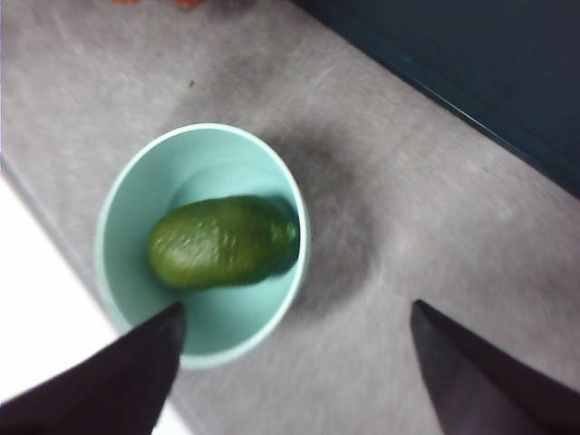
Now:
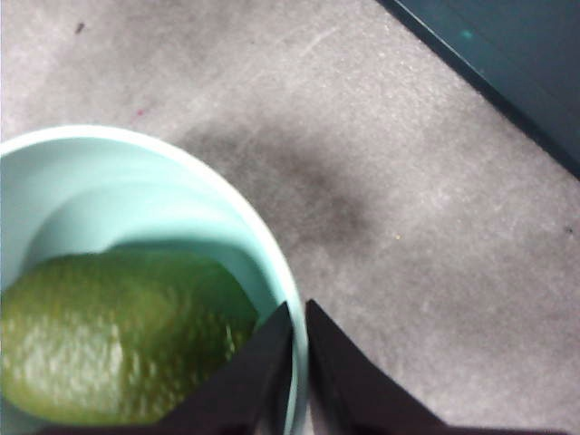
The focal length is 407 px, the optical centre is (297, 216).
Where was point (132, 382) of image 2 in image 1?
[225, 245]
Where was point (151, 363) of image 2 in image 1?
[231, 237]
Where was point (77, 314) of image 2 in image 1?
[195, 218]
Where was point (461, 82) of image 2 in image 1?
[410, 88]
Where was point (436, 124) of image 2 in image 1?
[396, 114]
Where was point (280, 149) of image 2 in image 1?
[304, 138]
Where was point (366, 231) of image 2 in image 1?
[357, 181]
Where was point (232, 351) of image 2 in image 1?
[275, 237]
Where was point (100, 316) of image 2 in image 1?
[206, 217]
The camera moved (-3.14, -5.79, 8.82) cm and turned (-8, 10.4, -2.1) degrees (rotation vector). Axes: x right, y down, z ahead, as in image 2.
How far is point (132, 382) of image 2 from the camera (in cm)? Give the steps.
Same point in image 1: (225, 245)
Lens distortion: small
Without the rotation = (225, 245) rotated by (8, -10.4, 2.1) degrees = (145, 184)
Disparity in y = 184 − 382 = -198 px
Pixels from centre = 184 − 216 = -32 px
Depth = (focal length × move down − pixels from centre × move ahead) ÷ disparity = (407 × (-5.79) − (-32) × 8.82) ÷ (-198) = (-2356.53 − (-282.24)) ÷ (-198) = -2074.29 ÷ (-198) = 10.5 cm
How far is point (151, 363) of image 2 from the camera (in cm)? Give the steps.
Same point in image 1: (231, 237)
Lens distortion: small
Without the rotation = (231, 237) rotated by (8, -10.4, 2.1) degrees = (152, 176)
Disparity in y = 176 − 363 = -187 px
Pixels from centre = 176 − 216 = -40 px
Depth = (focal length × move down − pixels from centre × move ahead) ÷ disparity = (407 × (-5.79) − (-40) × 8.82) ÷ (-187) = (-2356.53 − (-352.8)) ÷ (-187) = -2003.73 ÷ (-187) = 10.7 cm
